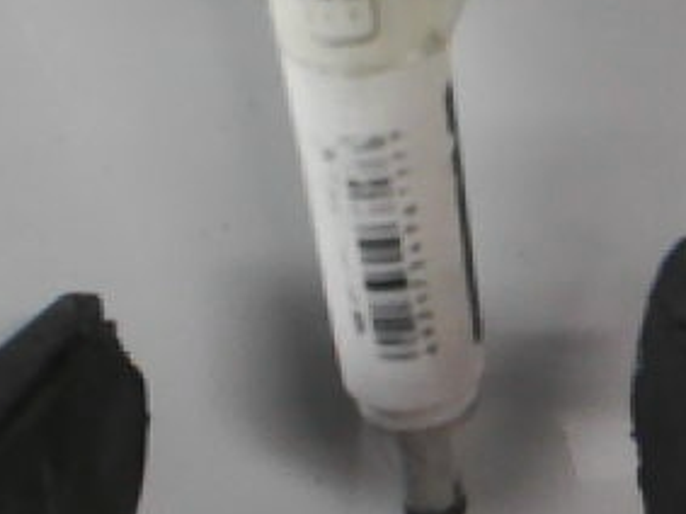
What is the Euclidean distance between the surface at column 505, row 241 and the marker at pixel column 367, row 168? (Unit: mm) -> It's about 35 mm.
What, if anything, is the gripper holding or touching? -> Nothing visible
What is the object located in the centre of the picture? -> It is a white cylindrical object printed with a barcode, which appears to be a marker pen.
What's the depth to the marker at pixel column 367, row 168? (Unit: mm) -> The camera is 113 mm from the marker at pixel column 367, row 168.
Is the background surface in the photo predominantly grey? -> Yes, the background surface is predominantly grey.
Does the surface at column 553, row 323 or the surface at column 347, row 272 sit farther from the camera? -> That's the surface at column 553, row 323.
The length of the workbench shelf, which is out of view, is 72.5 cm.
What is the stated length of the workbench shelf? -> The stated length of the workbench shelf is 72.5 cm.
